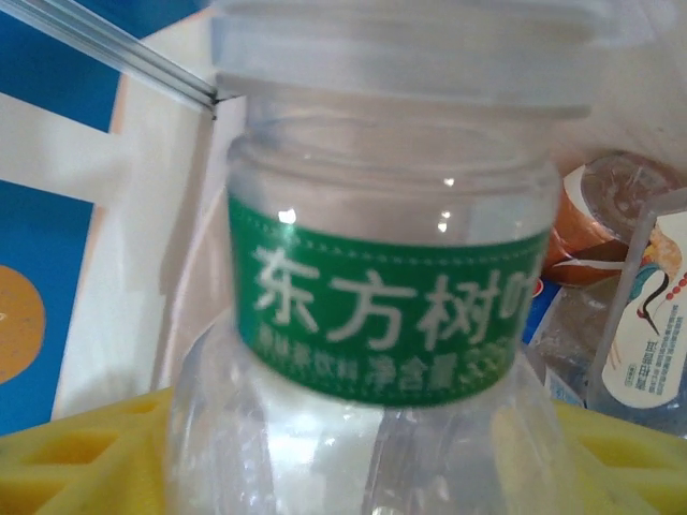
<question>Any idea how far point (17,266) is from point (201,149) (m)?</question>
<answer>0.330 m</answer>
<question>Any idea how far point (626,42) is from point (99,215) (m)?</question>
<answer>0.672 m</answer>
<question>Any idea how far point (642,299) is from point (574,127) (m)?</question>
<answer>0.081 m</answer>
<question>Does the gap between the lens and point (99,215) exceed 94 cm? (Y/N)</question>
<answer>N</answer>
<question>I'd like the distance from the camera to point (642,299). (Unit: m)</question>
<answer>0.161 m</answer>
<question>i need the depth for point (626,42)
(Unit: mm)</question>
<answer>134 mm</answer>
